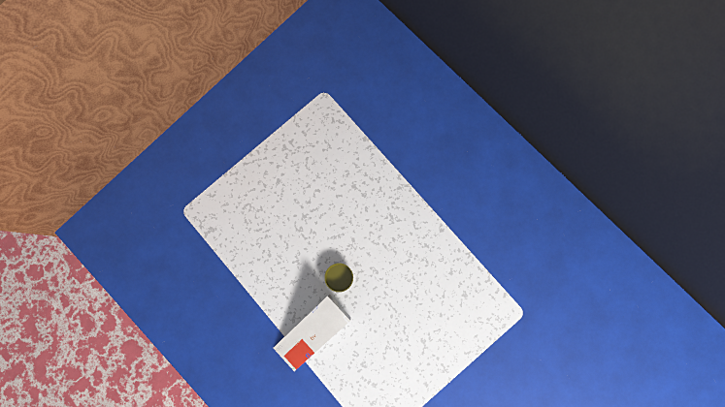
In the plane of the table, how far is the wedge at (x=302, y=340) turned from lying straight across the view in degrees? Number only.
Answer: 44
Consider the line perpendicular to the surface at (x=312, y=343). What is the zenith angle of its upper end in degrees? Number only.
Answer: 21
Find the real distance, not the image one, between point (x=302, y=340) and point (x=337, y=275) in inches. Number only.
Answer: 6.0
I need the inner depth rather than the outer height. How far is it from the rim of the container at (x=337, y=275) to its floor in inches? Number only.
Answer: 0.8
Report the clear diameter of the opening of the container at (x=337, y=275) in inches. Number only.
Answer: 2.2
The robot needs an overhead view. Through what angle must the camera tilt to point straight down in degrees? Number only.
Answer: 9
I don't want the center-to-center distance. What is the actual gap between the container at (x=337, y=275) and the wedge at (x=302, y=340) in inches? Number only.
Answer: 0.4
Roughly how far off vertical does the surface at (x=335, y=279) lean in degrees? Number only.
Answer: 90
